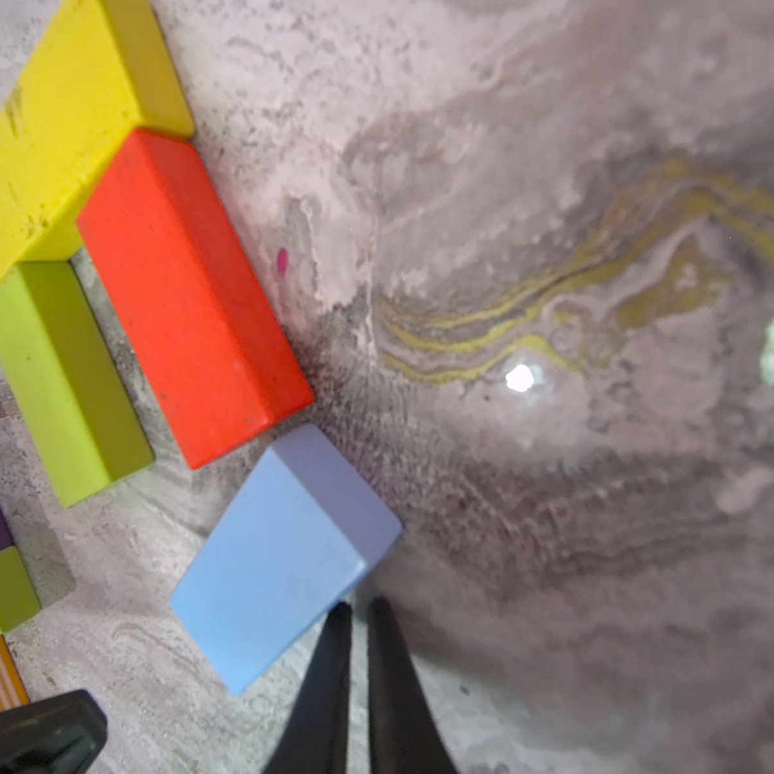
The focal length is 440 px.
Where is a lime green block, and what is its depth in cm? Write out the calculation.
Location: (64, 382)
Opposite edges: (15, 266), (109, 486)
Size in the image = √((109 - 15)² + (486 - 266)²) = 239 px
Real size ≈ 6.0 cm
Depth = focal length · real size / size in the image = 440 · 6.0 / 239 = 11.0 cm
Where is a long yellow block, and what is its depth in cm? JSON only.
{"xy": [57, 134], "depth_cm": 9.5}
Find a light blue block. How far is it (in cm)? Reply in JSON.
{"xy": [284, 549], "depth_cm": 8.6}
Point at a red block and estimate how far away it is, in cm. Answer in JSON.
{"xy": [184, 293], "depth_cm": 8.5}
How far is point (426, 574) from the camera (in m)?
0.09
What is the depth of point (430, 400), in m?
0.08
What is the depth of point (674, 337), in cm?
6.1
